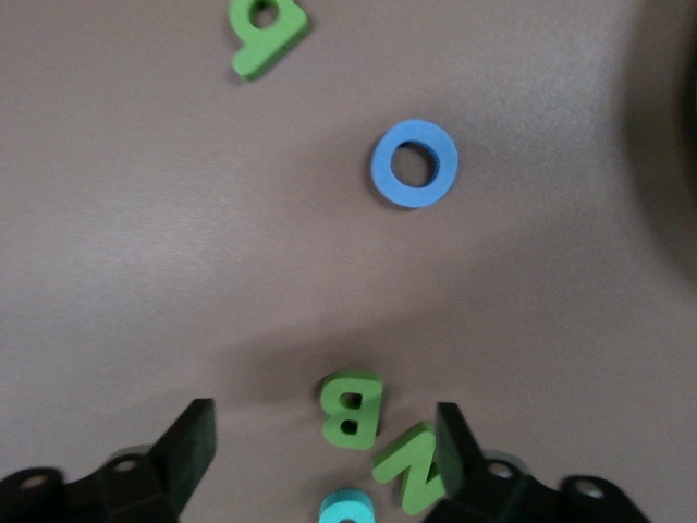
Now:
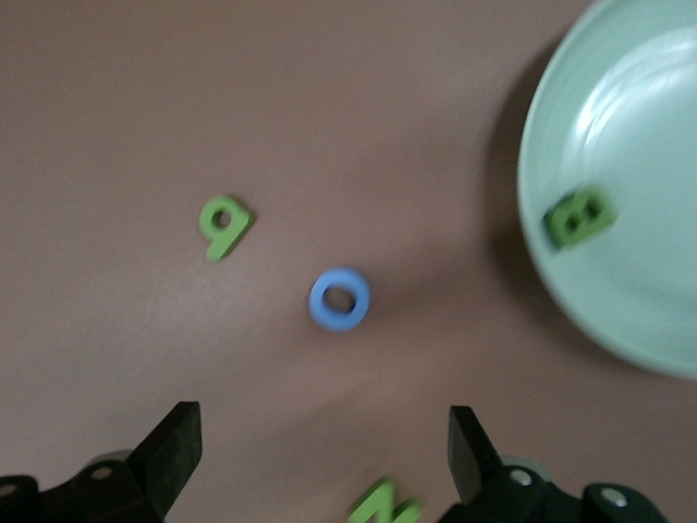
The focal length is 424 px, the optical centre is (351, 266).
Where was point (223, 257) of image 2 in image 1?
[257, 74]
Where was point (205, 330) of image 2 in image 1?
[214, 182]
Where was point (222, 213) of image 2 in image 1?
[266, 5]
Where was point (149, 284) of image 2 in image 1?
[137, 101]
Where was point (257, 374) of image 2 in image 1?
[283, 256]
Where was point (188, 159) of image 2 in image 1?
out of view
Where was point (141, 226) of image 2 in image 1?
[133, 5]
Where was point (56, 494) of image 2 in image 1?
on the gripper
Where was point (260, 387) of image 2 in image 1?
[285, 276]
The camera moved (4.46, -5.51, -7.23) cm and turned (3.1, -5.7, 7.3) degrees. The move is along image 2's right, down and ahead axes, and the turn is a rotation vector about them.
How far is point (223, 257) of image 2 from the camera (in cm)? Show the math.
In image 1: (257, 74)
Lens distortion: small
With the camera's turn undone = (257, 74) rotated by (-3.1, 5.7, -7.3) degrees = (281, 115)
Shift in y = 115 - 257 = -142 px
Pixels from centre = 115 - 266 = -151 px
Depth = (focal length · move down - pixels from centre · move ahead) / shift = (424 · (-5.51) - (-151) · (-7.23)) / (-142) = (-2336.24 - 1091.73) / (-142) = -3427.97 / (-142) = 24.1 cm
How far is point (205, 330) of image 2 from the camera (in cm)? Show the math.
In image 1: (214, 182)
Lens distortion: small
With the camera's turn undone = (214, 182) rotated by (-3.1, 5.7, -7.3) degrees = (252, 222)
Shift in y = 222 - 330 = -108 px
Pixels from centre = 222 - 266 = -44 px
Depth = (focal length · move down - pixels from centre · move ahead) / shift = (424 · (-5.51) - (-44) · (-7.23)) / (-108) = (-2336.24 - 318.12) / (-108) = -2654.36 / (-108) = 24.6 cm
